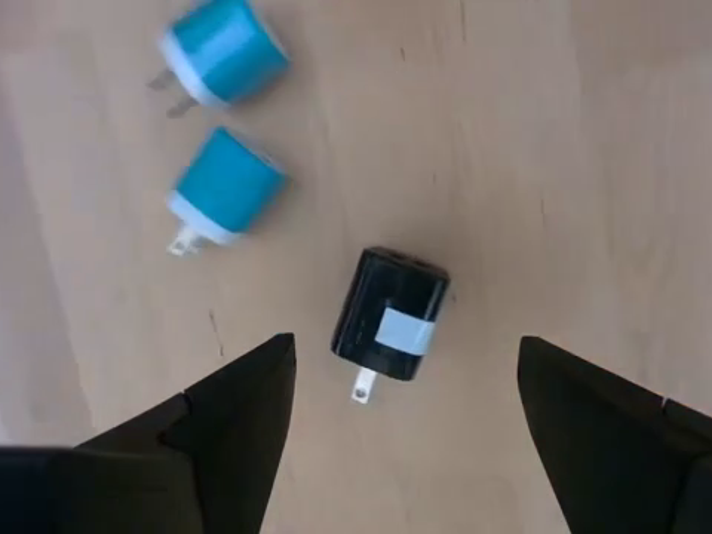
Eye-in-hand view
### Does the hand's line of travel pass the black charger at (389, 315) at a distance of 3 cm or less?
Yes

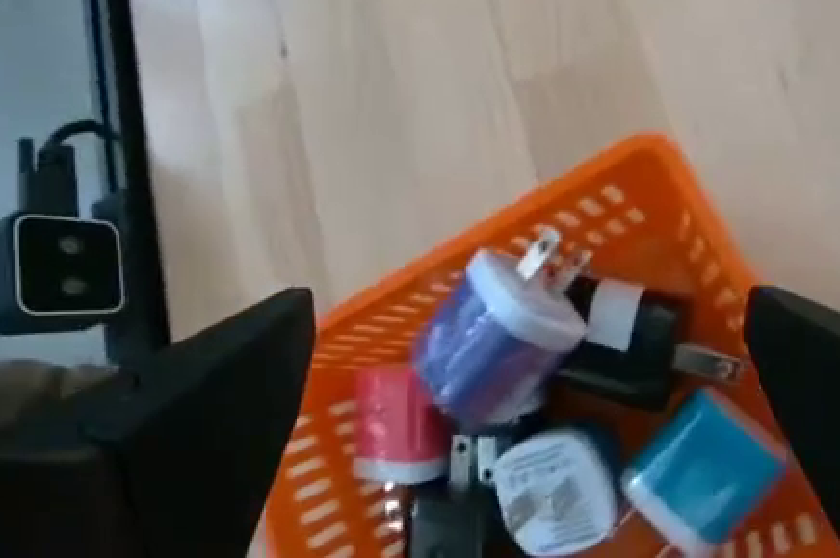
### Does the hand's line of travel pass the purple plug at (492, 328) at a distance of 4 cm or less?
Yes

